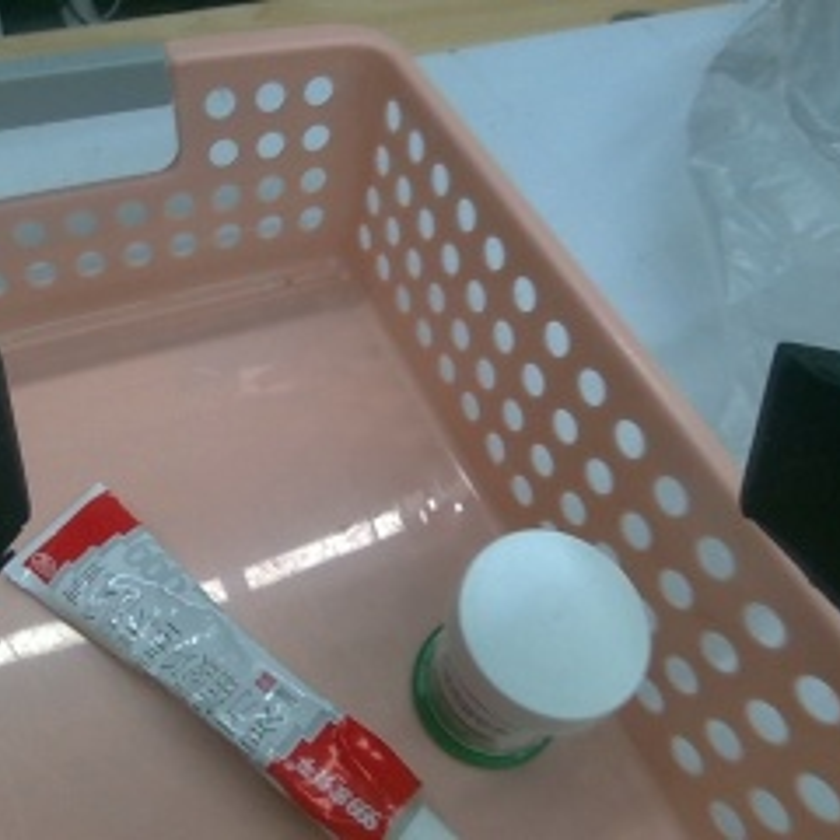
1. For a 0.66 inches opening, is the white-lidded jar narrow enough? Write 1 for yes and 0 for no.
0
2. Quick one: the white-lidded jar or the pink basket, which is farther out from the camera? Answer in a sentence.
The pink basket is further.
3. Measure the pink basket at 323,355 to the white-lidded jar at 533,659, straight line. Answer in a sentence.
It comes to 5.2 inches.
